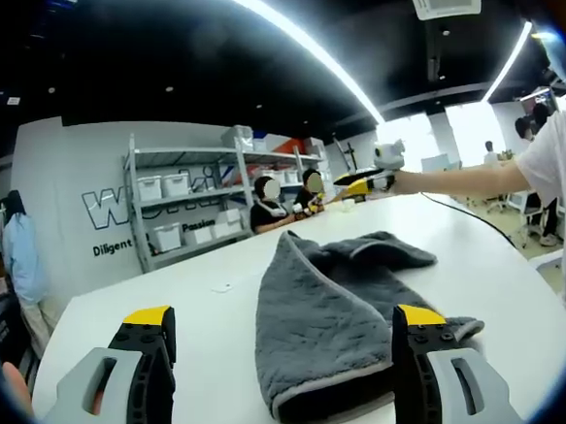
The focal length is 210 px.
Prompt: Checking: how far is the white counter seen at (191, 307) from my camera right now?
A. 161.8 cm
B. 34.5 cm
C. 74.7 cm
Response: B

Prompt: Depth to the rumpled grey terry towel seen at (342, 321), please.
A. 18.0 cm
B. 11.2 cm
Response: A

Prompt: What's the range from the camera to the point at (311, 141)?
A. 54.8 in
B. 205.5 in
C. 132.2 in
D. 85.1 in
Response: B

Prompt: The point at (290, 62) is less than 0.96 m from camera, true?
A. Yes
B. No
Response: B

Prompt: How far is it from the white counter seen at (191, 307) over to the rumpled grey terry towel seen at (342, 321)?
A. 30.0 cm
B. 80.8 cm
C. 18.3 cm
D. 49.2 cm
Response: A

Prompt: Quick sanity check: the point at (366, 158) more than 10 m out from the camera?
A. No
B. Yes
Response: A

